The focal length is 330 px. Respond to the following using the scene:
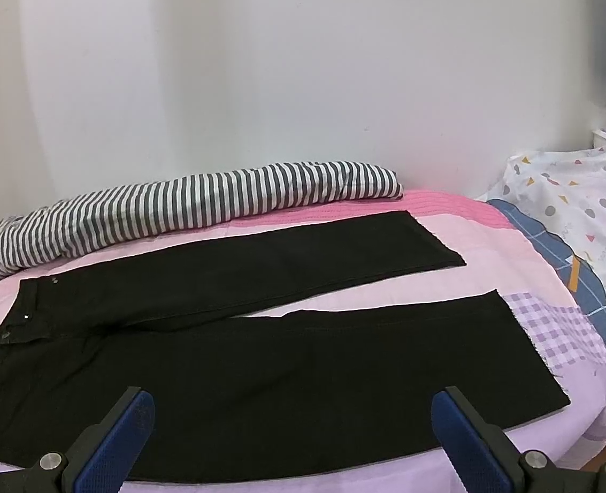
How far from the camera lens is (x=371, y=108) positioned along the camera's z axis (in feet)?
2.291

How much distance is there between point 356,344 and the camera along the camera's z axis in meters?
0.338

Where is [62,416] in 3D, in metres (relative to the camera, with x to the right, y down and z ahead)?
(-0.261, 0.173, 0.249)

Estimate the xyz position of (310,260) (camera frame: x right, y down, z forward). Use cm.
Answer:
(1.1, 2.0, 48.5)

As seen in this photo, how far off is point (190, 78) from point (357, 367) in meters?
0.638

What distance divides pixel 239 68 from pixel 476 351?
0.661 m

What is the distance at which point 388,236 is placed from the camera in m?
0.540

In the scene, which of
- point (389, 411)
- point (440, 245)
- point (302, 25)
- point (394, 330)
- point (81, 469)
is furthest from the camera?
point (302, 25)

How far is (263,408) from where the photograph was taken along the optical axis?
0.900ft

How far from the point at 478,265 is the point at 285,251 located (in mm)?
307

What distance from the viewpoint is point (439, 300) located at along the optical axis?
1.302ft

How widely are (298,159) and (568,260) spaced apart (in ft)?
2.069

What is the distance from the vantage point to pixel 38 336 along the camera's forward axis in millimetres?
339

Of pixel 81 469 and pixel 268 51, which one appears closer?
pixel 81 469

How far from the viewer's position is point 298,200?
640mm

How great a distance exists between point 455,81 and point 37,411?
1.004m

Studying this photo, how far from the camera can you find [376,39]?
0.623 metres

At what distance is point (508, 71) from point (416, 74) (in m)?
0.298

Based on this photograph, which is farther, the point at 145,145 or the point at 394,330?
the point at 145,145

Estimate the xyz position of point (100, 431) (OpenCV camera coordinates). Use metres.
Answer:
(-0.056, 0.049, 0.068)

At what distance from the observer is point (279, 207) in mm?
636

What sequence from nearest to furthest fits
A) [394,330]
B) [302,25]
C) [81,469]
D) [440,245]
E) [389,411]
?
1. [81,469]
2. [389,411]
3. [394,330]
4. [440,245]
5. [302,25]

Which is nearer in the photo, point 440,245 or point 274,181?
point 440,245
